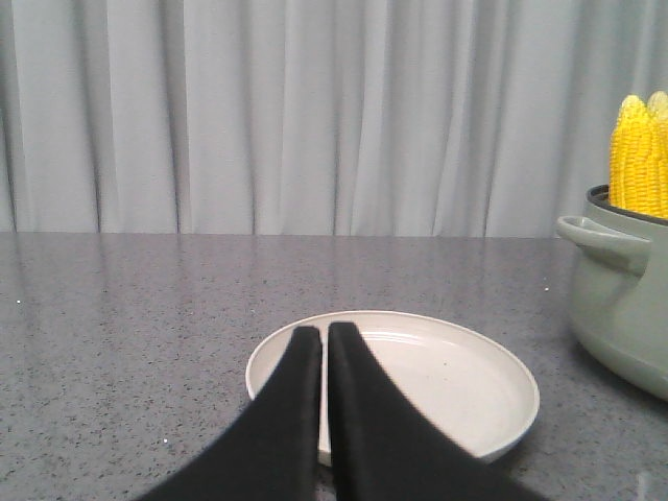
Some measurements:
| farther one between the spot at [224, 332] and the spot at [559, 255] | spot at [559, 255] |
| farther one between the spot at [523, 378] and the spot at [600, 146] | spot at [600, 146] |
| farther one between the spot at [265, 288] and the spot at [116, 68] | spot at [116, 68] |
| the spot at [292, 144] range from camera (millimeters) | 777 |
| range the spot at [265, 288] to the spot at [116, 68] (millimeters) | 411 |
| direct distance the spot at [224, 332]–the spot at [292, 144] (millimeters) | 378 |
